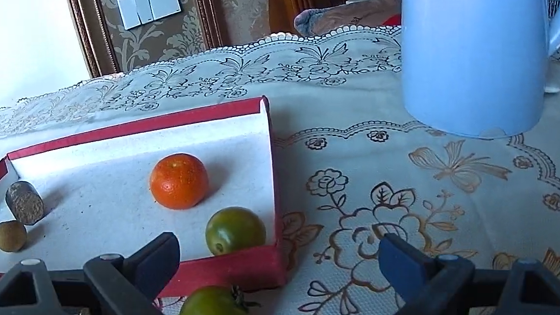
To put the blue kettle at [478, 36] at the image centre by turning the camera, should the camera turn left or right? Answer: right
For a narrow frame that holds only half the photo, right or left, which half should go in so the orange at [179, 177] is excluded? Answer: right
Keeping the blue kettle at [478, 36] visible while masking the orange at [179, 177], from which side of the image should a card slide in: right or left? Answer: left
